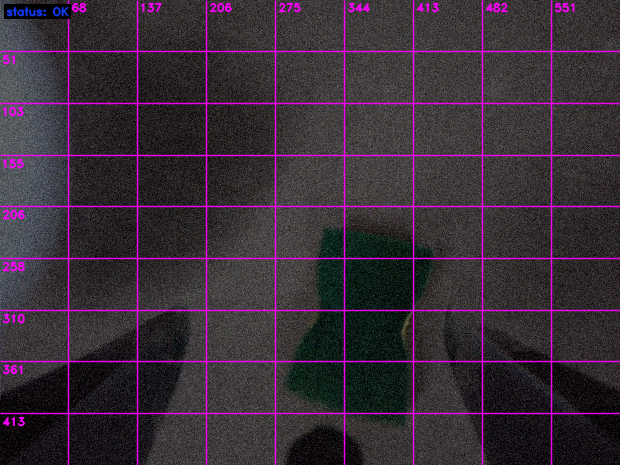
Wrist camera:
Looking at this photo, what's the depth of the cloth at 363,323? It's about 24.9 cm away.
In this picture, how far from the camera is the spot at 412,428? 26.4 cm.
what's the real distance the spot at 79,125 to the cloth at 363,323 Best guess: 26.6 cm.
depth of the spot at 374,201 It's roughly 30.5 cm from the lens.
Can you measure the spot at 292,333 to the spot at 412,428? I get 9.3 cm.
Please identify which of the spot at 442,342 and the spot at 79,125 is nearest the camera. Pretty sure it's the spot at 442,342.
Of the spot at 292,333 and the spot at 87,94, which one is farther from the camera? My answer is the spot at 87,94.
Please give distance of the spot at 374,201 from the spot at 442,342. Estimated: 10.3 cm.
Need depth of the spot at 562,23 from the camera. That's 32.7 cm.
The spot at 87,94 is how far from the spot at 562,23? It's about 36.9 cm.
